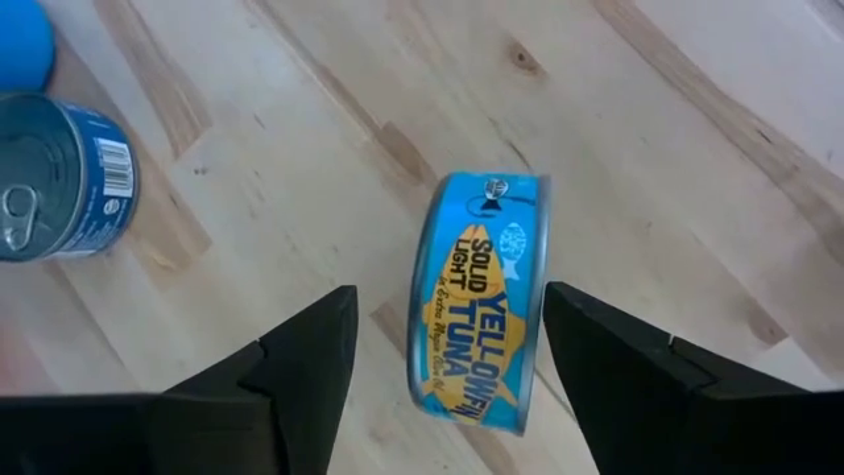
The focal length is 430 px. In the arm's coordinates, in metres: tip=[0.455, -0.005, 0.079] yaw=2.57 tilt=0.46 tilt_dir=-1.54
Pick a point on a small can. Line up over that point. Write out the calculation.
Small can: pixel (479, 272)
Going straight down, the gripper lands at: (462, 306)
Error right in the picture ≈ 0.004 m
Error up in the picture ≈ 0.009 m
Picture right, in the arm's axes = (cos(yaw), sin(yaw)) = (cos(2.57), sin(2.57)) = (-0.841, 0.541)
Picture up, in the arm's axes = (-sin(yaw), cos(yaw)) = (-0.541, -0.841)
Move = error right * picture right + error up * picture up = 0.004 * (-0.841, 0.541) + 0.009 * (-0.541, -0.841) = (-0.008, -0.005) m
Target = tip + move = (0.455, -0.005) + (-0.008, -0.005) = (0.447, -0.010) m
Distance to move = sqrt((-0.008)^2 + (-0.005)^2) = 0.009 m
Lined up before the move (within 0.02 m)? 0.009 < 0.02, so yes
